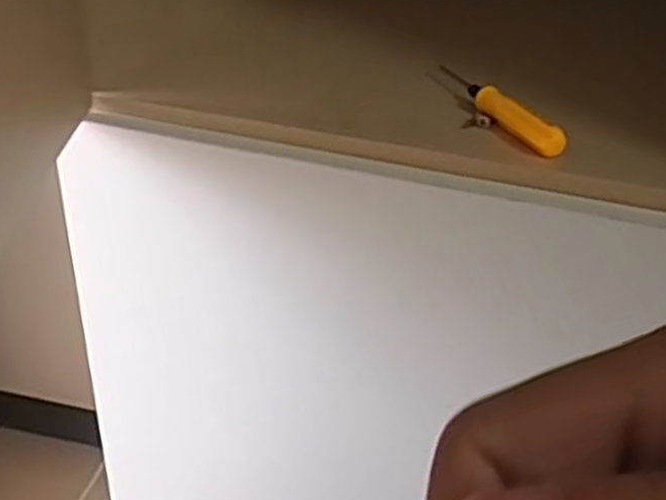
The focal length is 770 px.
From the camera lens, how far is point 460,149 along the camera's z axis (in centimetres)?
38.9

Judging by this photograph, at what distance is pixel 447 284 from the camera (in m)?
0.471

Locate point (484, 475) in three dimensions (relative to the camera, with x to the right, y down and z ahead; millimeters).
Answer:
(23, 33, 113)

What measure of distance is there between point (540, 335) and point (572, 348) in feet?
0.067

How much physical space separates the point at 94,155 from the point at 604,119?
0.490 metres

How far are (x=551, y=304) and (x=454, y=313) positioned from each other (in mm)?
61

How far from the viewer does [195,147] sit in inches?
16.73

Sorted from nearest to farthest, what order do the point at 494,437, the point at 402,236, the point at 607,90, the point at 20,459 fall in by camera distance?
the point at 494,437 < the point at 402,236 < the point at 607,90 < the point at 20,459

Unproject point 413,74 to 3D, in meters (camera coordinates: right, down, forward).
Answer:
(0.052, -0.114, 0.496)

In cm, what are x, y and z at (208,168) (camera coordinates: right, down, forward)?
(-6.9, -4.5, 43.2)

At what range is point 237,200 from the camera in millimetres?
451

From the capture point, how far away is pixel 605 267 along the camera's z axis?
17.03 inches

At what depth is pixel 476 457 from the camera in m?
0.114

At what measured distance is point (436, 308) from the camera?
482 millimetres

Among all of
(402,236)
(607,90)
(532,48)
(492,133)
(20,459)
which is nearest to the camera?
(492,133)

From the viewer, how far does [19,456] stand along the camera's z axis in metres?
1.457

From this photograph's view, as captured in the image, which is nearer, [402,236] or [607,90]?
[402,236]

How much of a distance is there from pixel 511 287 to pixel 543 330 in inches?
1.44

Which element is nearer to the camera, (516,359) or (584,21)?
(516,359)

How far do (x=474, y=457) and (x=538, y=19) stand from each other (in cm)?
76.8

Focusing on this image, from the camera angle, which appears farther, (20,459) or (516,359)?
(20,459)

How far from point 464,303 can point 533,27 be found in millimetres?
446

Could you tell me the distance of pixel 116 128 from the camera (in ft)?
1.382
